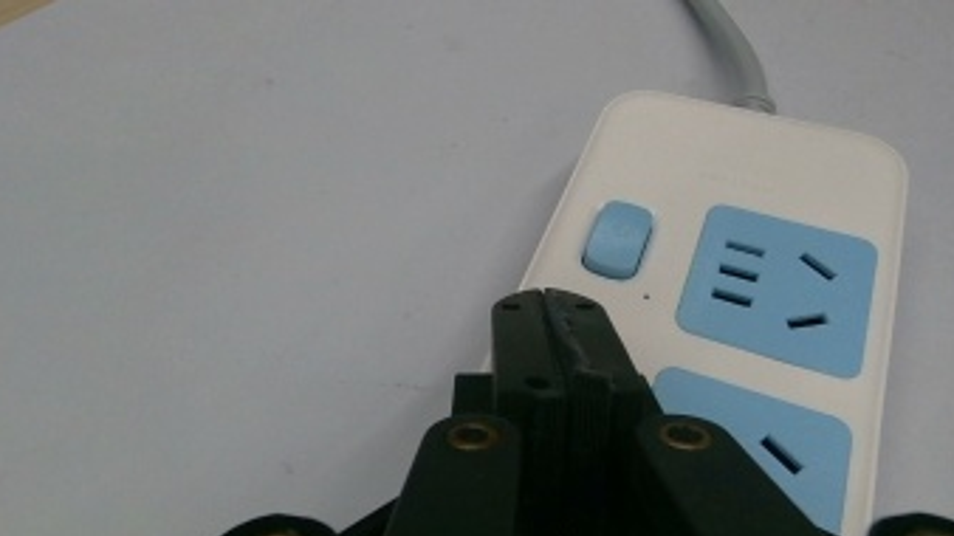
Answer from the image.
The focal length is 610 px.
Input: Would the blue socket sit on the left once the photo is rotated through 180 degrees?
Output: yes
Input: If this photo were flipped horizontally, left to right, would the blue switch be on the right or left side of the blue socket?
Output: right
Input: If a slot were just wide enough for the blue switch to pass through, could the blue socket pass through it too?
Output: no
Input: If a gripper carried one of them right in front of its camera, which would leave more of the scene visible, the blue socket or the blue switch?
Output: the blue switch
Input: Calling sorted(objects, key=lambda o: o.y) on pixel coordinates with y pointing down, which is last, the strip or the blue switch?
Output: the blue switch
